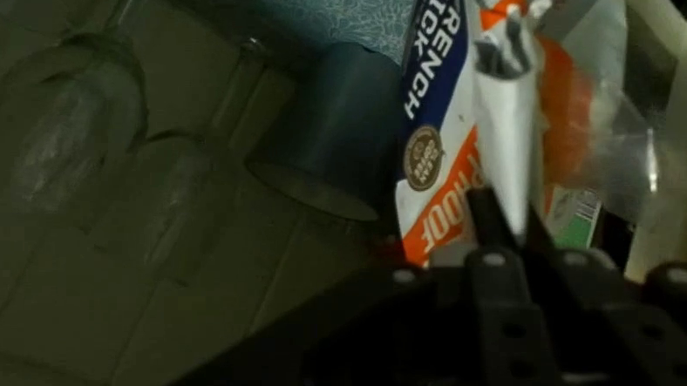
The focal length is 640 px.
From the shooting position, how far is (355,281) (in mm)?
120

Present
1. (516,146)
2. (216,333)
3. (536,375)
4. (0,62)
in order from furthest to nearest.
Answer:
(216,333)
(0,62)
(516,146)
(536,375)

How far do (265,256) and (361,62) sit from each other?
18.4 cm

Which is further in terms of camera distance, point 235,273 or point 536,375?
point 235,273

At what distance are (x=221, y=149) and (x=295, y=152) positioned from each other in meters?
0.108

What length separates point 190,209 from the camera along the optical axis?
46.9cm

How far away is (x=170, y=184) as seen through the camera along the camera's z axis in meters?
0.458

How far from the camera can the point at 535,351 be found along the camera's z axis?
92 millimetres

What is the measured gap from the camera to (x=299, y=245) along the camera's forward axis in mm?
531

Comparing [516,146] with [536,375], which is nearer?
[536,375]

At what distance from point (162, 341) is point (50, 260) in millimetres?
98

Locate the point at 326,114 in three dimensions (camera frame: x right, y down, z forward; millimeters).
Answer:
(-10, -49, 400)

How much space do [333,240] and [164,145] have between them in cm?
16.8

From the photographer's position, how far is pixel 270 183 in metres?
0.440

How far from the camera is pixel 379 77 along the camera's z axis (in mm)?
415

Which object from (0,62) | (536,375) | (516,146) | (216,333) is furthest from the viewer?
(216,333)

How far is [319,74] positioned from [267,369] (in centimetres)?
34.2

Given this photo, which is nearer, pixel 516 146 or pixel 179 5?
pixel 516 146

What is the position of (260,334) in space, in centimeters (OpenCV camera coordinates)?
(-1.3, 2.3, 10.6)

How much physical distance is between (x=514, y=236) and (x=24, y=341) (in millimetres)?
389

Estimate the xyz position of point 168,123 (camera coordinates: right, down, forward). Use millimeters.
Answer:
(-124, -50, 461)

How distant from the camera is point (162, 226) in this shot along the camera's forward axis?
46.0 cm

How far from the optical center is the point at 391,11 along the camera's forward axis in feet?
1.221
